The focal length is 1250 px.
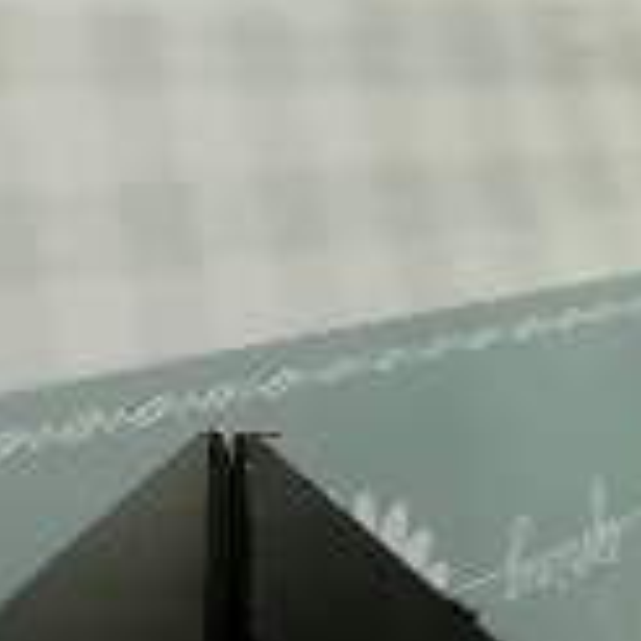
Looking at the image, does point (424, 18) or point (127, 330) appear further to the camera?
point (424, 18)

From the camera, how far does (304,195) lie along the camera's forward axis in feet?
1.963

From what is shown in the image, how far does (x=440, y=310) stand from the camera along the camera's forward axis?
0.641 meters

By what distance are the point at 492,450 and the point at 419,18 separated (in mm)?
236

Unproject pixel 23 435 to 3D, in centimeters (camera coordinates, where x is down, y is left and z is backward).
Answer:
(4.4, 11.4, -47.8)

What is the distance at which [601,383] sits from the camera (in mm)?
712

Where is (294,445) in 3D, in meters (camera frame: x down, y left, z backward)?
(0.056, 0.012, -0.561)

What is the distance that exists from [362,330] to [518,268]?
12.6 cm

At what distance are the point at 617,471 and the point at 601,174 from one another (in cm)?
17.8

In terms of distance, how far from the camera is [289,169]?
59.5 cm

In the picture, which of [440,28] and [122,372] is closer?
[122,372]

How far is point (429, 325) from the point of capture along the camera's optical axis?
0.634m

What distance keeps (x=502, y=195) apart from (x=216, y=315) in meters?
0.214

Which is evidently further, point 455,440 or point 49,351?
point 455,440

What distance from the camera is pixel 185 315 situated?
0.539 m

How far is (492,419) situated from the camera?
64.7cm

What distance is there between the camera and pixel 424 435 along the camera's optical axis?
2.017ft

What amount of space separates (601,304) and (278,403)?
0.817ft

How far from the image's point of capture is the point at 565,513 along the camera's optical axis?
2.189 ft

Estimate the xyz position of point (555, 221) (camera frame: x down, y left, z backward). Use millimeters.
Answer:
(-56, -132, -716)

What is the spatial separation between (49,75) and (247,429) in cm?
17.4
